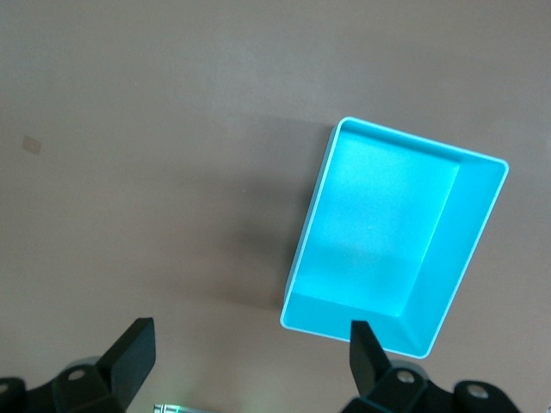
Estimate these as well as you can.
Which one is closer to the lens, the spot at 159,126 or the spot at 110,339, in this image?
=> The spot at 159,126.
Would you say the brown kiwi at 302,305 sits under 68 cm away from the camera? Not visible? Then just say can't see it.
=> can't see it
How far away does the cyan bin at 478,231 sit from the point where this was shot? No need to be exact. Not visible? Then just say can't see it.
=> 46 cm.
Compute the norm of the vector from the spot at 163,21 to the spot at 384,163. No need to be exact.
=> 41 cm.
